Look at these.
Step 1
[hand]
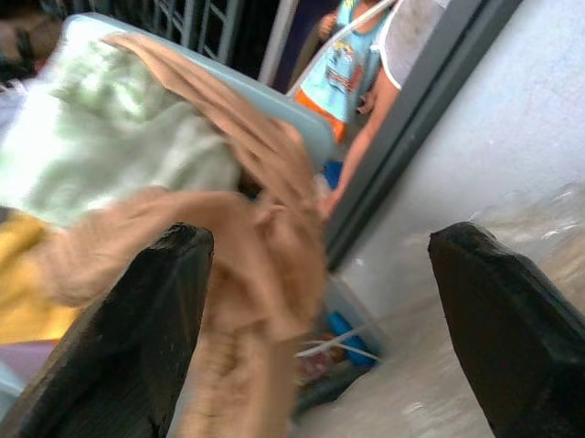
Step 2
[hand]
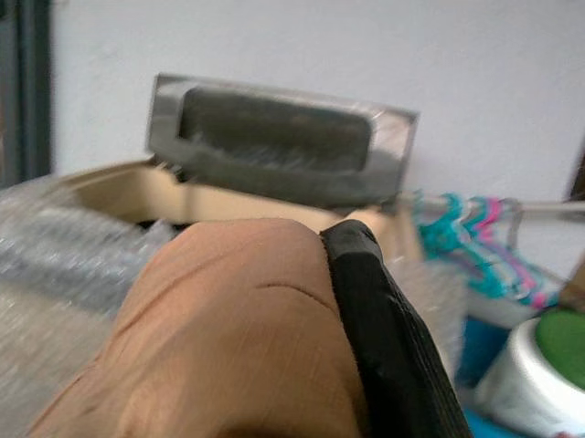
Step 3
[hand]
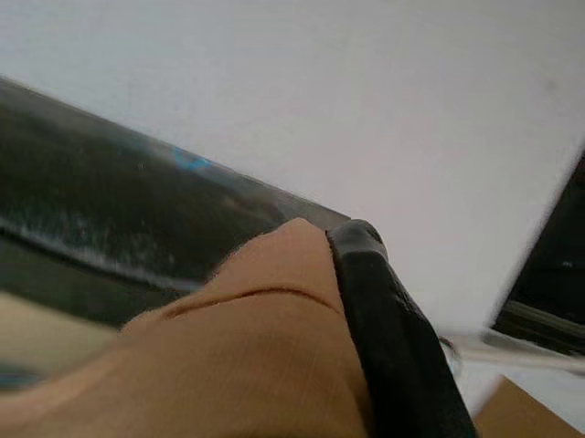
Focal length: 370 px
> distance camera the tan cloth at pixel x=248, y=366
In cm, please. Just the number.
6.2
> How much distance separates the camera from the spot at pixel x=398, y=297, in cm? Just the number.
7.0
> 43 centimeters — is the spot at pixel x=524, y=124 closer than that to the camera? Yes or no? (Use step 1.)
No.
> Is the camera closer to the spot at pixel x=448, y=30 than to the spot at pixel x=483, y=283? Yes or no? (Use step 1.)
No.
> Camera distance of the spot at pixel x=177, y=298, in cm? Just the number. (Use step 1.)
7.3
